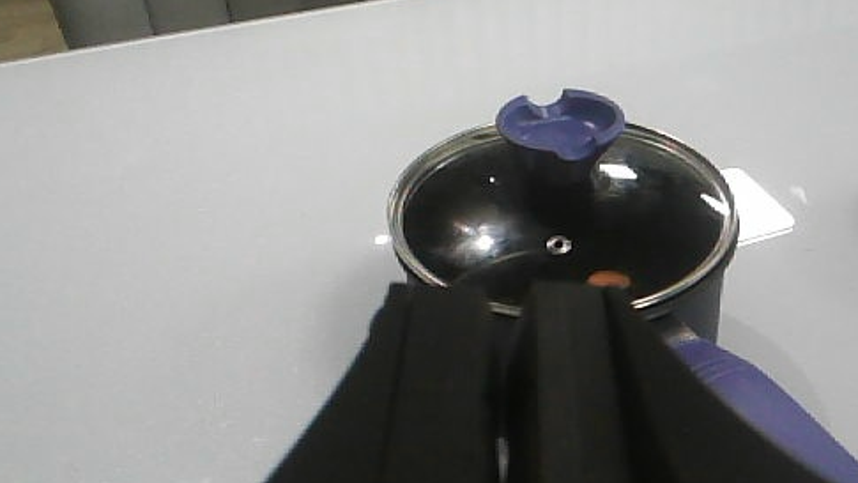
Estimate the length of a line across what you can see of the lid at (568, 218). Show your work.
Actual size ≈ 16.8 cm
Endpoints: (389, 221), (736, 217)
Size in the image = √((736 - 389)² + (221 - 217)²) = 347 px
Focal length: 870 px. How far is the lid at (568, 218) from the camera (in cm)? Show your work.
Distance from the camera = focal length · actual size / size in the image = 870 · 16.8 / 347 = 42.1 cm
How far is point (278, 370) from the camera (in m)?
0.461
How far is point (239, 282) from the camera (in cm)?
52.6
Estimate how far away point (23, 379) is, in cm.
46.3
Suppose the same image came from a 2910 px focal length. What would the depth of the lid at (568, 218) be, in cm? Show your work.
Distance from the camera = focal length · actual size / size in the image = 2910 · 16.8 / 347 = 140.9 cm
